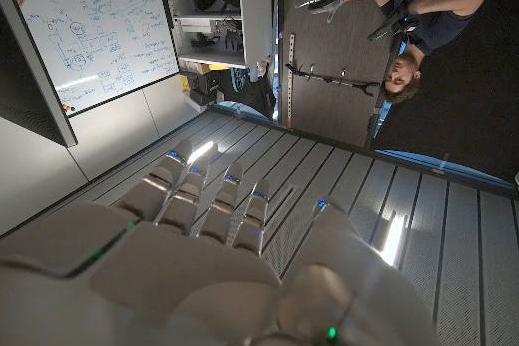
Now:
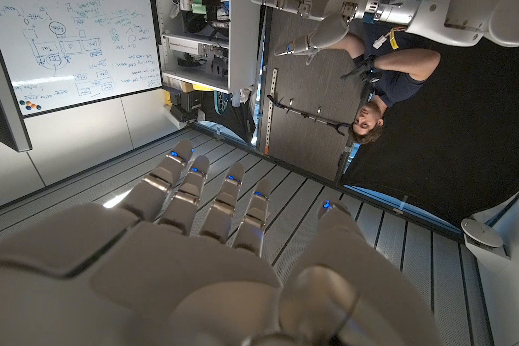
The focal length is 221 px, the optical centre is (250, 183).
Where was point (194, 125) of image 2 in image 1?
[214, 107]
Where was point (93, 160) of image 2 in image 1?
[125, 153]
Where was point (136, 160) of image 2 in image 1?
[161, 150]
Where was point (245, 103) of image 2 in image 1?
[263, 76]
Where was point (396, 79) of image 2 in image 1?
[436, 21]
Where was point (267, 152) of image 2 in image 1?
[290, 125]
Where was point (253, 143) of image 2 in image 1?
[275, 118]
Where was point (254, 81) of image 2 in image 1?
[271, 51]
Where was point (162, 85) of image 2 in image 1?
[179, 70]
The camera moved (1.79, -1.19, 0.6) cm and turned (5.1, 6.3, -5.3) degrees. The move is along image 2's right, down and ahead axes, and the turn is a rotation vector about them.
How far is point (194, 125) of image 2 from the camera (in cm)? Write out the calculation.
In image 1: (214, 107)
Lens distortion: small, but non-square pixels can throw off triangulation
Depth by eye ≈ 286.1 cm
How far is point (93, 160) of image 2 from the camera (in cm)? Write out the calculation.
In image 1: (125, 153)
Lens distortion: small
Corrected for the turn = (125, 153) rotated by (-5.1, -6.3, 5.3) degrees = (95, 158)
Disparity in x = 95 - 93 = 2 px, too small to triangulate
Depth by eye ≈ 211.3 cm
